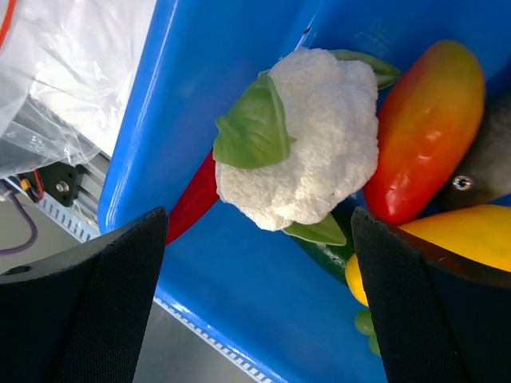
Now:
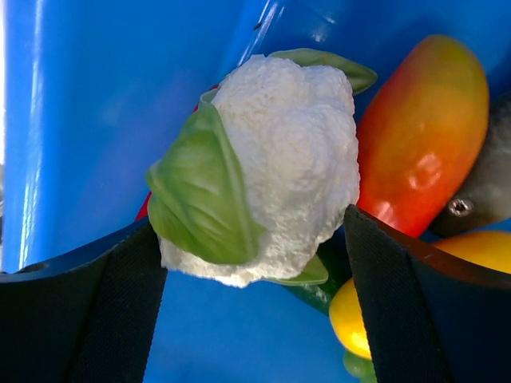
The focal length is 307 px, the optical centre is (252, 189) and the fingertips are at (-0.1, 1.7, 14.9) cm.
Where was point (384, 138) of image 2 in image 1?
[398, 118]
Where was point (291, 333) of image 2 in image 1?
[311, 293]
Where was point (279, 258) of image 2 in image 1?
[304, 201]
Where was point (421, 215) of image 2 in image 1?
[427, 184]
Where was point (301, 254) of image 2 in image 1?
[322, 201]
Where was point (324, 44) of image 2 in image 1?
[359, 47]
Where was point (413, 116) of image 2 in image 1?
[422, 101]
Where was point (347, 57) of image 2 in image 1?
[376, 57]
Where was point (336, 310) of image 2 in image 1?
[351, 266]
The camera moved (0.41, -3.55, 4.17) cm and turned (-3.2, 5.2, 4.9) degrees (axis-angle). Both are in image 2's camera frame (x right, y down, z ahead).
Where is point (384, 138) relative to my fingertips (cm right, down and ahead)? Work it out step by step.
Match in image 1: (398, 118)
Lens distortion: small
With the camera's turn undone = (398, 118) rotated by (3.2, -5.2, -4.9) degrees = (360, 92)
Parallax in y = 92 - 138 = -46 px
Pixels from centre = 92 - 189 = -97 px
Depth = (focal length * move down - pixels from centre * move ahead) / parallax = (307 * (-3.55) - (-97) * 4.17) / (-46) = (-1089.85 - (-404.49)) / (-46) = -685.36 / (-46) = 14.9 cm
Right of the camera = (x - centre x) * depth / focal length = (384 - 252) * 14.9 / 307 = 6.4 cm
Down from the camera = (y - centre y) * depth / focal length = (138 - 189) * 14.9 / 307 = -2.5 cm
From the fingertips = (right, down, depth) - fingertips = (6.4, -2.5, 14.9) - (-0.1, 1.7, 14.9) = (6.5, -4.2, 0.0) cm
Between the fingers? no
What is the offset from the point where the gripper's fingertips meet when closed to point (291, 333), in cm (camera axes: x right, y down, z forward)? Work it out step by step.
Match in image 1: (311, 293)
Lens distortion: small
With the camera's turn undone = (311, 293) rotated by (3.2, -5.2, -4.9) degrees = (289, 269)
Parallax in y = 269 - 333 = -64 px
Pixels from centre = 269 - 189 = 80 px
Depth = (focal length * move down - pixels from centre * move ahead) / parallax = (307 * (-3.55) - 80 * 4.17) / (-64) = (-1089.85 - 333.6) / (-64) = -1423.45 / (-64) = 22.2 cm
Right of the camera ~ 2.9 cm
Down from the camera ~ 10.6 cm
From the fingertips = (right, down, depth) - fingertips = (2.9, 10.6, 22.2) - (-0.1, 1.7, 14.9) = (3.0, 8.9, 7.3) cm
Between the fingers? no
